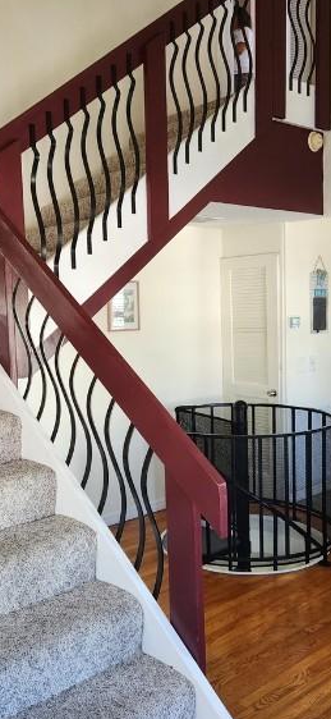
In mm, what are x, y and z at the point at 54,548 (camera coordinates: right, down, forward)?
(-367, 623, 2121)

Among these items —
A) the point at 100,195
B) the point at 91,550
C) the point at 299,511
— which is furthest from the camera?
the point at 299,511

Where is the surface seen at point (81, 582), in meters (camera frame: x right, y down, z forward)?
(-0.29, 0.77, 2.21)

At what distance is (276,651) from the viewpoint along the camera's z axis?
10.3ft

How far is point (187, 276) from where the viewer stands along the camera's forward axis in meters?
5.51

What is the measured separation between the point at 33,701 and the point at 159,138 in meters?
2.57

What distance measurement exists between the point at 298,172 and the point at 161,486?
8.87ft

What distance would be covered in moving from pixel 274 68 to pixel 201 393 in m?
2.73

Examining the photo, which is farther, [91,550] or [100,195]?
[100,195]

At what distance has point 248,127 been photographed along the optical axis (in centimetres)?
384

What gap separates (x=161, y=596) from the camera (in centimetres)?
363

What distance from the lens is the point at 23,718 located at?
176 centimetres

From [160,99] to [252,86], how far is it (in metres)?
0.90

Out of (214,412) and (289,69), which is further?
(214,412)

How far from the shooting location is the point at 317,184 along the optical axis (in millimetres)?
4328

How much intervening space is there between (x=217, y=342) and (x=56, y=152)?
2.18m

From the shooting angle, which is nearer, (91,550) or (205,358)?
(91,550)

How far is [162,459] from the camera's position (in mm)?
1940

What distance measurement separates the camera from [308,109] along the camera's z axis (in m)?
4.18

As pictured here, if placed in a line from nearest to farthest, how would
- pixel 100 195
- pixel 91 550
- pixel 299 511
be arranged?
1. pixel 91 550
2. pixel 100 195
3. pixel 299 511

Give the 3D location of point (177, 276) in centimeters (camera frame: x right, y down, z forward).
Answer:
(10, -68, 542)

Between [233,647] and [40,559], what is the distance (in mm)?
1538

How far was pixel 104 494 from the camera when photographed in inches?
87.2
